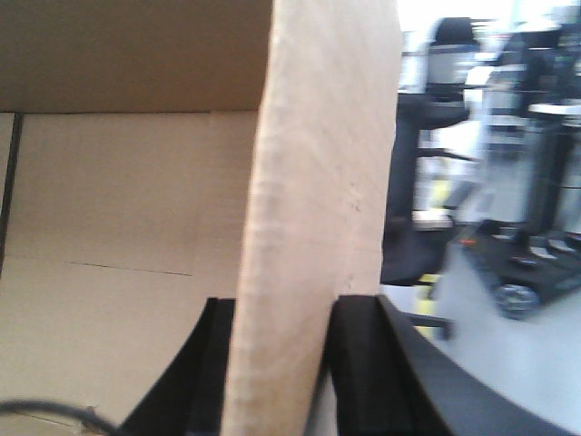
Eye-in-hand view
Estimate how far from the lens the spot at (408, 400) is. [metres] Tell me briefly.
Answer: The distance between the lens and the spot at (408, 400) is 0.075 metres.
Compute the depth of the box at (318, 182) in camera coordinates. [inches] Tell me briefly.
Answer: The box at (318, 182) is at a depth of 3.9 inches.
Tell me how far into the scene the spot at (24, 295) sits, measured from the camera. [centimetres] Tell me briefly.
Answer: The spot at (24, 295) sits 39.0 centimetres from the camera.
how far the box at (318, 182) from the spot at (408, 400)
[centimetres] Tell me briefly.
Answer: The spot at (408, 400) lies at a distance from the box at (318, 182) of about 4.6 centimetres.
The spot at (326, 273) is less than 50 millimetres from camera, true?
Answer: no
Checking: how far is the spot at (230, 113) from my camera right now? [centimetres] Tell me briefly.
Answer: The spot at (230, 113) is at a depth of 35.4 centimetres.
